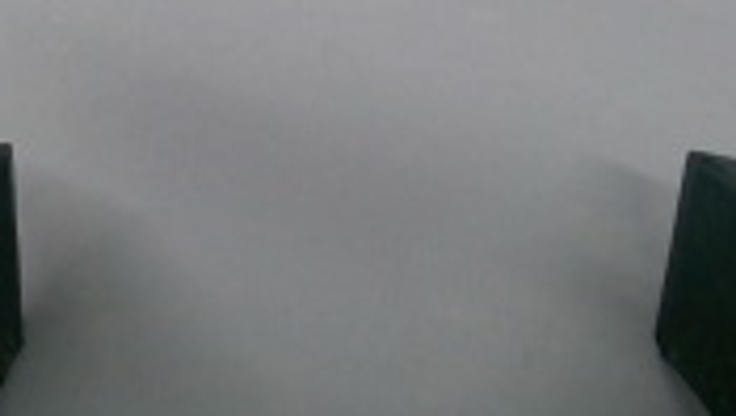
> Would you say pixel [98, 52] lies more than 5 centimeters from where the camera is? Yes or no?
yes
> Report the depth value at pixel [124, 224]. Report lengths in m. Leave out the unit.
0.107
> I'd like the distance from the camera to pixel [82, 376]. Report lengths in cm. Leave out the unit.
9.9
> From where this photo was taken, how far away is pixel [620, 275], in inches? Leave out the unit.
4.4
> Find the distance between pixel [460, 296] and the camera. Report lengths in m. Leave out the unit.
0.109
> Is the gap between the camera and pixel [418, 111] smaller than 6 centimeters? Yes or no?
no
